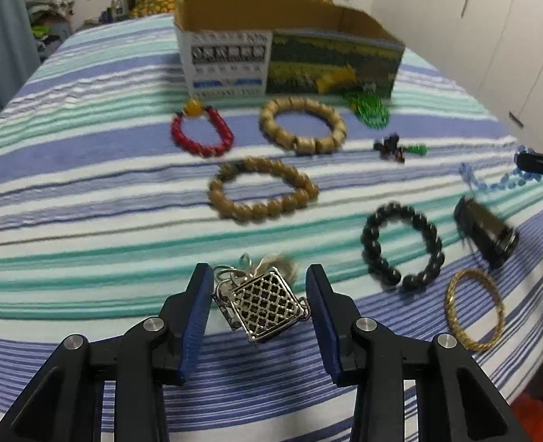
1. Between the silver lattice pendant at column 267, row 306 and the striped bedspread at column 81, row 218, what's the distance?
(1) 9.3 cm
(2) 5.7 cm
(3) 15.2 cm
3
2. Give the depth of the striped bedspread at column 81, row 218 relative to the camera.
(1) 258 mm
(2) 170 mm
2
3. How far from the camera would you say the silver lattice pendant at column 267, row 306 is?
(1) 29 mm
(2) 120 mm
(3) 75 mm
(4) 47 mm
2
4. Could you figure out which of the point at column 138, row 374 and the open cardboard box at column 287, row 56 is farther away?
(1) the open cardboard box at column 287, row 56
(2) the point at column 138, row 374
1
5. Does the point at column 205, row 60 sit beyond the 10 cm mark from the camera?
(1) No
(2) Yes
2
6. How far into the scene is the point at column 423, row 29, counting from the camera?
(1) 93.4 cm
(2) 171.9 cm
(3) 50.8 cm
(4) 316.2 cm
2
